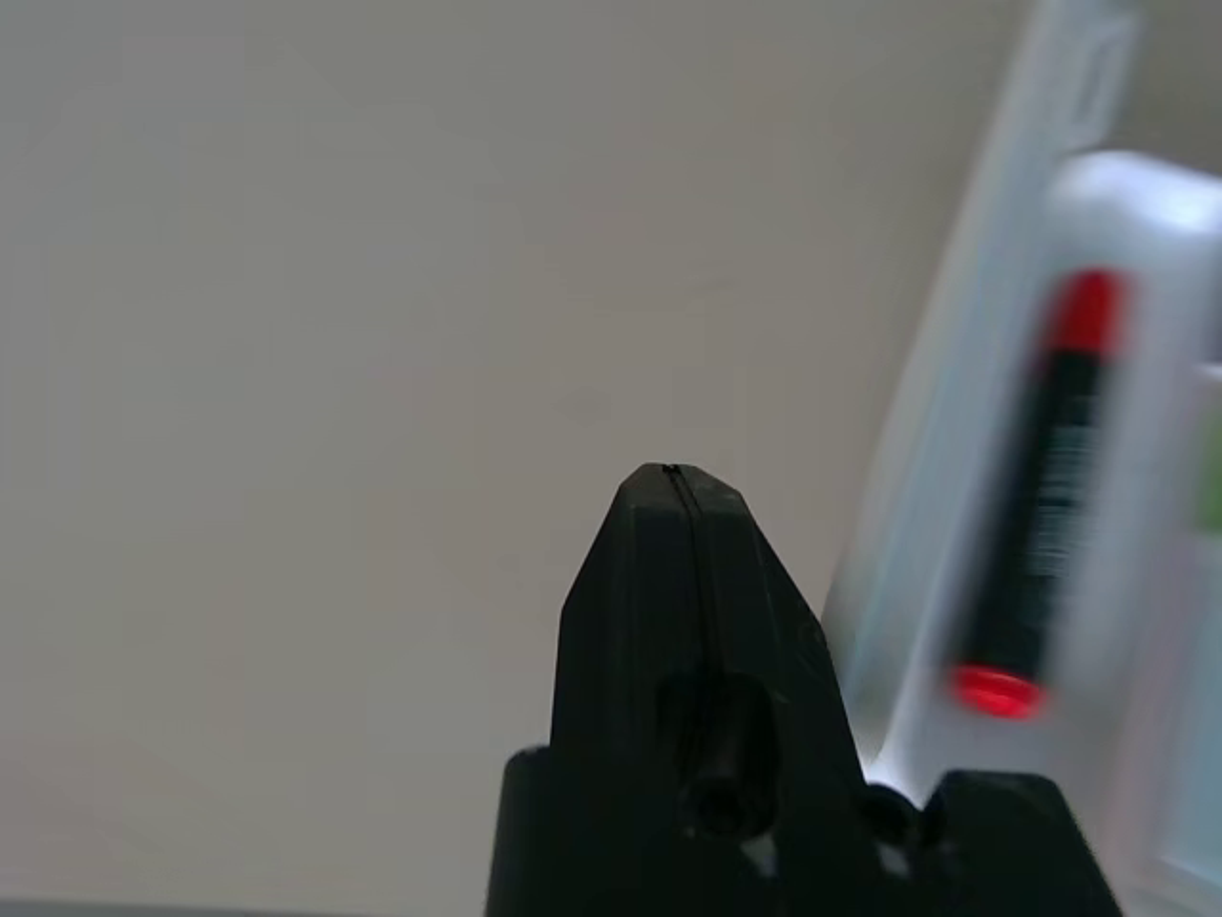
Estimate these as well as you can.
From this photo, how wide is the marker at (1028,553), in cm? About 1.9 cm
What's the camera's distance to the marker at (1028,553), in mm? About 166 mm
